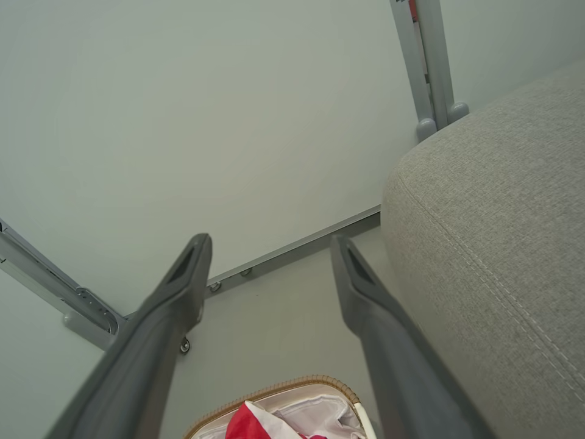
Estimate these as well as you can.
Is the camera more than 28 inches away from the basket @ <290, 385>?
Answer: No
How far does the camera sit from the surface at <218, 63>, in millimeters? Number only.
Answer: 539
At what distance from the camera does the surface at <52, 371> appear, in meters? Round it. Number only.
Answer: 0.58
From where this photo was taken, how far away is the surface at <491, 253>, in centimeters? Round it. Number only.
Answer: 25
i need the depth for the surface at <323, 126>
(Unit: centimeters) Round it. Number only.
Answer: 63
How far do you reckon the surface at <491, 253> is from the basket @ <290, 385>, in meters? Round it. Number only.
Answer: 0.32
